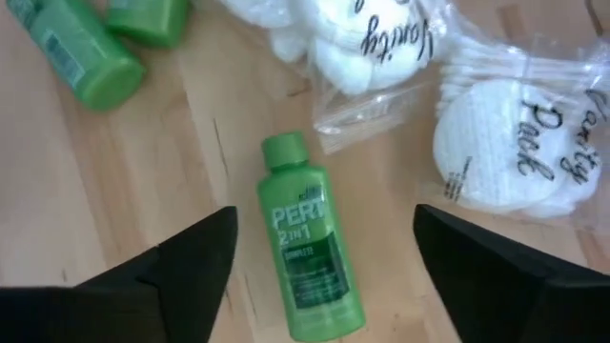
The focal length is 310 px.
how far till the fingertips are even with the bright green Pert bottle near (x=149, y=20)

That'd be 0.076 meters.

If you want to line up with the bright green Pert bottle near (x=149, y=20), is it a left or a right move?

Should be left.

